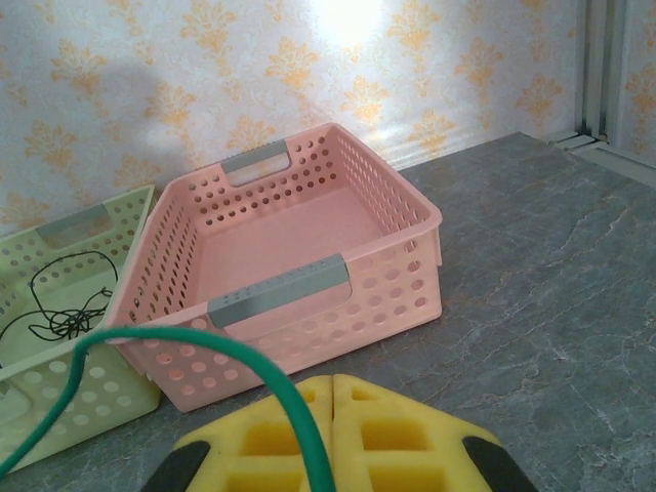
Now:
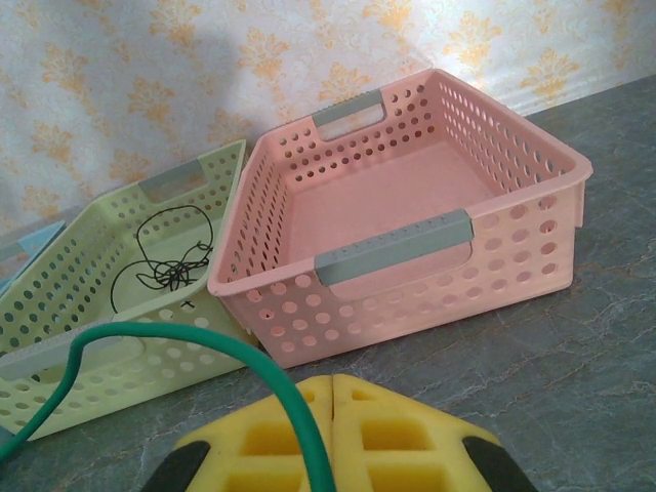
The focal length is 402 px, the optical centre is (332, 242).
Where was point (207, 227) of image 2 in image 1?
[112, 272]
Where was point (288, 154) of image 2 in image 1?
[198, 199]
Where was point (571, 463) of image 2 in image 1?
hidden
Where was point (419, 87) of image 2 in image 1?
[320, 139]
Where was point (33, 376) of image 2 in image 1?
out of view
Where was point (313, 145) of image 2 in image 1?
[222, 190]
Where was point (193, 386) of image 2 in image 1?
[88, 441]
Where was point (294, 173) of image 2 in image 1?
[204, 217]
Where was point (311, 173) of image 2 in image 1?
[221, 217]
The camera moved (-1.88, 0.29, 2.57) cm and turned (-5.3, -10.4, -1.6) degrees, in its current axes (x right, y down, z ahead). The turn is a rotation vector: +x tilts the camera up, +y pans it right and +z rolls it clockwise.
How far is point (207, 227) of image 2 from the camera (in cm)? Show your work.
In image 1: (112, 272)
Lens distortion: small
With the camera's turn undone = (112, 272) rotated by (5.3, 10.4, 1.6) degrees = (199, 229)
Parallax in x = 199 − 207 = -8 px, too small to triangulate
Estimated depth ≈ 50.0 cm
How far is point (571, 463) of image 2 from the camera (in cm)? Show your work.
In image 1: hidden, so can't triangulate
Estimated depth ≈ 16.8 cm
